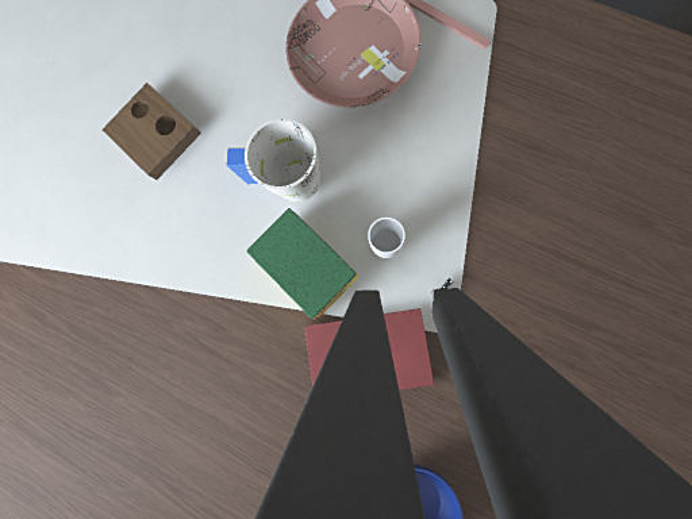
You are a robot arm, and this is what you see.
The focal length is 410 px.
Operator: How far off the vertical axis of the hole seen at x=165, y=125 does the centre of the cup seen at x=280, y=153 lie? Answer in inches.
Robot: 6.1
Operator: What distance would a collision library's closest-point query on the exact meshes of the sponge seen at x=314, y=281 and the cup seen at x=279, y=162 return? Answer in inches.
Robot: 0.4
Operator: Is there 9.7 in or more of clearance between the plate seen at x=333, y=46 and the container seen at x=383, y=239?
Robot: no
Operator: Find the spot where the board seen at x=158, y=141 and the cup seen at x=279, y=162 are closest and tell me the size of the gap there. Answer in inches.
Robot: 3.8
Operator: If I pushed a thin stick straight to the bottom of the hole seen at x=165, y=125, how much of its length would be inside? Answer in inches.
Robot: 0.6
